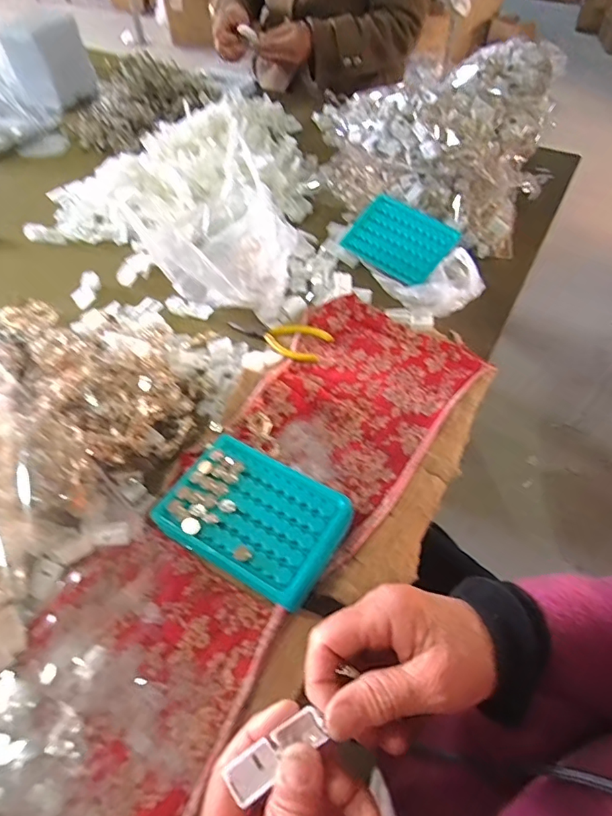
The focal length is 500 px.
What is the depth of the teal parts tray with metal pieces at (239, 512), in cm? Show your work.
Edge pixels: (184, 473), (329, 563)
Physical size ≈ 14.0 cm
Size in the image = √((329 - 184)² + (563 - 473)²) = 171 px
Distance = focal length × physical size / size in the image = 500 × 14.0 / 171 = 40.9 cm
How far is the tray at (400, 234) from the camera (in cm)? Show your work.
Edge pixels: (357, 217), (441, 262)
Physical size ≈ 12.4 cm
Size in the image = √((441 - 357)² + (262 - 217)²) = 95 px
Distance = focal length × physical size / size in the image = 500 × 12.4 / 95 = 65.3 cm
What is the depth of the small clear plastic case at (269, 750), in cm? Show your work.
Edge pixels: (230, 793), (323, 718)
Physical size ≈ 6.1 cm
Size in the image = √((323 - 230)² + (793 - 718)²) = 119 px
Distance = focal length × physical size / size in the image = 500 × 6.1 / 119 = 25.6 cm
